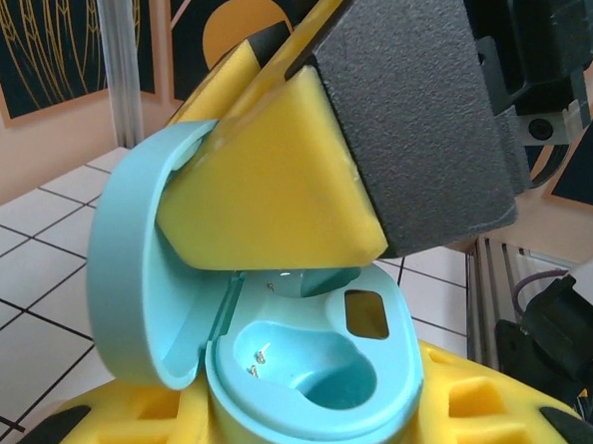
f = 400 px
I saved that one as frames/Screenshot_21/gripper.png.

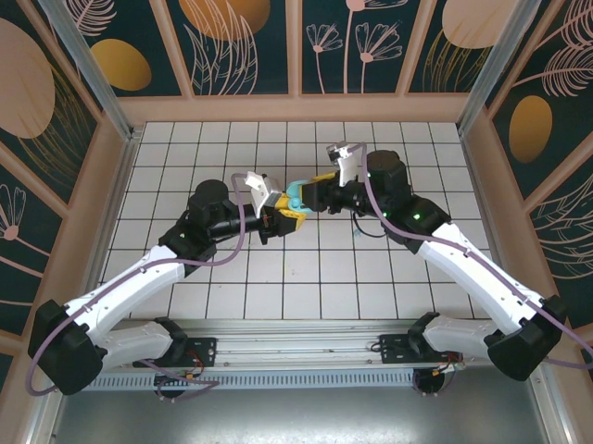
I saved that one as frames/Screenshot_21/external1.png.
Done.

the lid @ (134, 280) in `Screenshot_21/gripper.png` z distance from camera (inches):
2
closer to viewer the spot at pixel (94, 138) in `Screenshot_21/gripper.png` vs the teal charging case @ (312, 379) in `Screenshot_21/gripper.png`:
teal charging case @ (312, 379) in `Screenshot_21/gripper.png`
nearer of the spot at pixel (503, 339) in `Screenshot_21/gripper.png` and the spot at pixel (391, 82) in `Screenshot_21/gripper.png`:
spot at pixel (391, 82) in `Screenshot_21/gripper.png`
